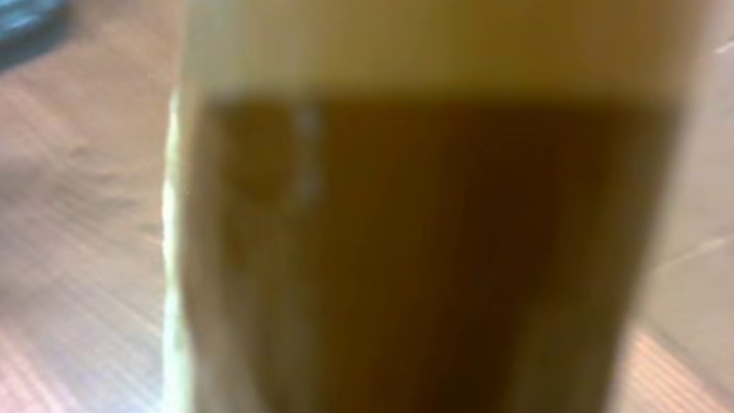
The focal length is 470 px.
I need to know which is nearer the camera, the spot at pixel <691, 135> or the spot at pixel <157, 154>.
spot at pixel <691, 135>
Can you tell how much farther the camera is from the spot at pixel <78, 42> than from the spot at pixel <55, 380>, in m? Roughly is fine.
0.12
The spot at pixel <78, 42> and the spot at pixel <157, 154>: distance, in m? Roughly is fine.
0.14
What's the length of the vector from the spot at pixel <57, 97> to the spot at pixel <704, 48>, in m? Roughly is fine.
0.48
